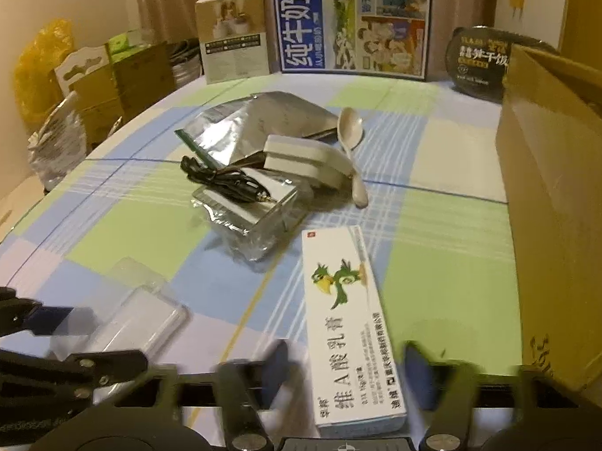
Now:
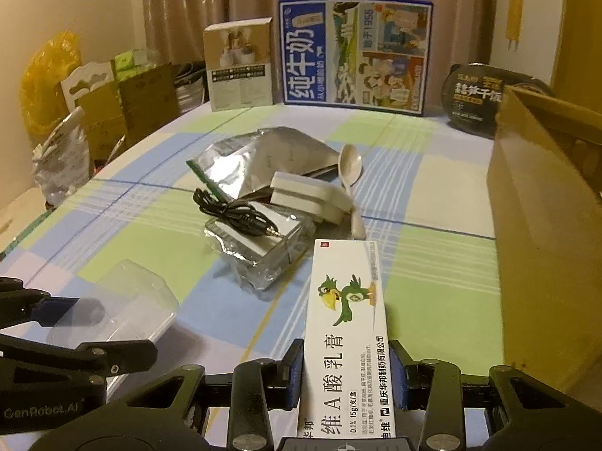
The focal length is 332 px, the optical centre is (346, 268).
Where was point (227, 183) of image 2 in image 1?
[218, 150]
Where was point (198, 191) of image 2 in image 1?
[185, 159]
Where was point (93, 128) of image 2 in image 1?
[89, 112]
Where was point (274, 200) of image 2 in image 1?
[268, 165]
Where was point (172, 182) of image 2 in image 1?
[165, 156]
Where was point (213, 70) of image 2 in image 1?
[206, 42]
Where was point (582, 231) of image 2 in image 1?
out of view
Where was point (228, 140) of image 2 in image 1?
[218, 107]
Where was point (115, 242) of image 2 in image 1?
[105, 220]
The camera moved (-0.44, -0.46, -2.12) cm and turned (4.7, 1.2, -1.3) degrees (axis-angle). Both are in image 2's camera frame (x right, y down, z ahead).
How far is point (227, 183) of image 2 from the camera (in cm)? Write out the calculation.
In image 1: (218, 150)
Lens distortion: too large to triangulate
Estimated depth ≈ 27.7 cm
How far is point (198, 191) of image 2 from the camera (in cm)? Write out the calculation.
In image 1: (185, 159)
Lens distortion: too large to triangulate
Estimated depth ≈ 24.8 cm
